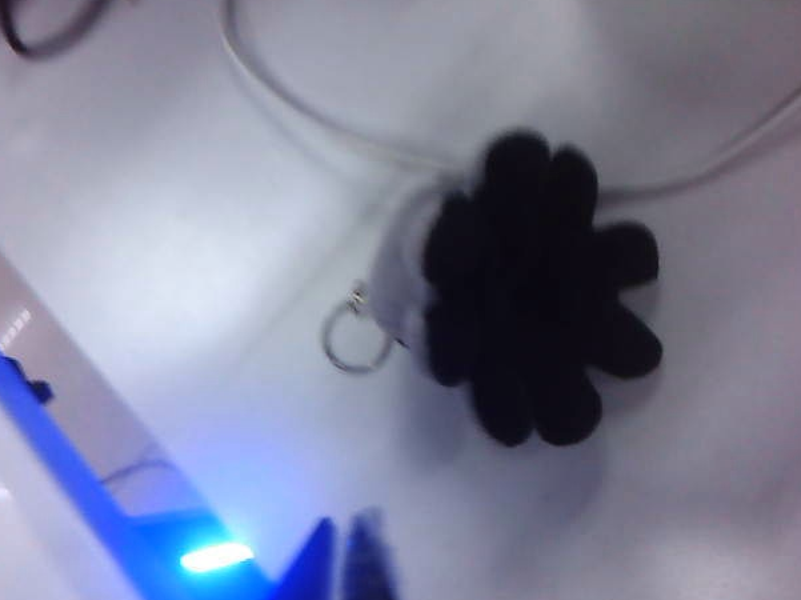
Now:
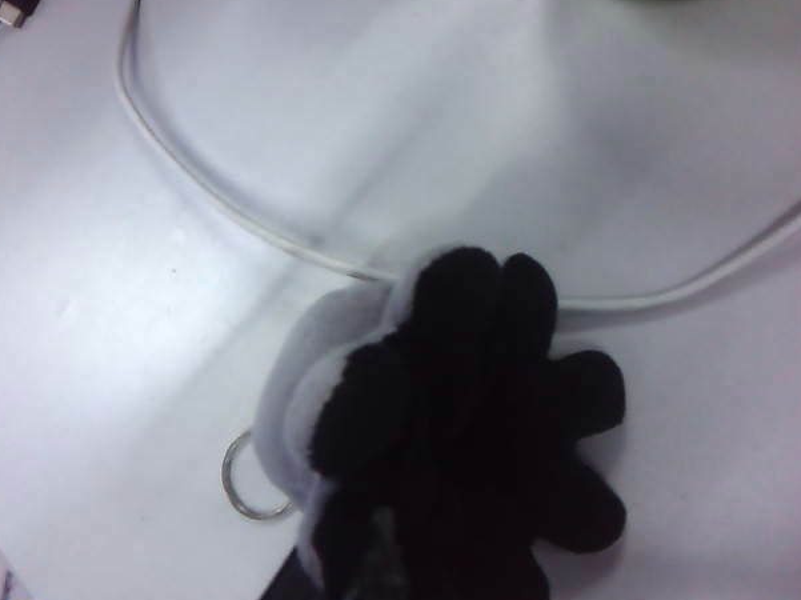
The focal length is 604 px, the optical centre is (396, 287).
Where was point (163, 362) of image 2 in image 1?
[271, 260]
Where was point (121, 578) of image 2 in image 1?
[246, 430]
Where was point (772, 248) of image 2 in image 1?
[772, 132]
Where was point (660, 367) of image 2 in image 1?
[682, 232]
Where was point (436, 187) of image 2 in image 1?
[493, 104]
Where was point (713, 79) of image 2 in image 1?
[721, 1]
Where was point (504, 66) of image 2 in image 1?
[547, 2]
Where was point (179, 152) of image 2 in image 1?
[274, 93]
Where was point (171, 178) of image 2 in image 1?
[269, 114]
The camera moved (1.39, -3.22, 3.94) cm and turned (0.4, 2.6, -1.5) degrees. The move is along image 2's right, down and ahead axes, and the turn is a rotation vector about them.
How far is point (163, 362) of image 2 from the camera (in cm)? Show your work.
Same point in image 1: (271, 260)
Lens distortion: small
With the camera's turn undone = (271, 260) rotated by (-0.4, -2.6, 1.5) degrees = (243, 260)
Parallax in y = 260 - 362 = -102 px
Pixels from centre = 260 - 287 = -27 px
Depth = (focal length × move down - pixels from centre × move ahead) / parallax = (604 × (-3.22) - (-27) × 3.94) / (-102) = (-1944.88 - (-106.38)) / (-102) = -1838.5 / (-102) = 18.0 cm
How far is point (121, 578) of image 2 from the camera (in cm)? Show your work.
Same point in image 1: (246, 430)
Lens distortion: small
With the camera's turn undone = (246, 430) rotated by (-0.4, -2.6, 1.5) degrees = (212, 432)
Parallax in y = 432 - 578 = -146 px
Pixels from centre = 432 - 287 = 145 px
Depth = (focal length × move down - pixels from centre × move ahead) / parallax = (604 × (-3.22) - 145 × 3.94) / (-146) = (-1944.88 - 571.3) / (-146) = -2516.18 / (-146) = 17.2 cm
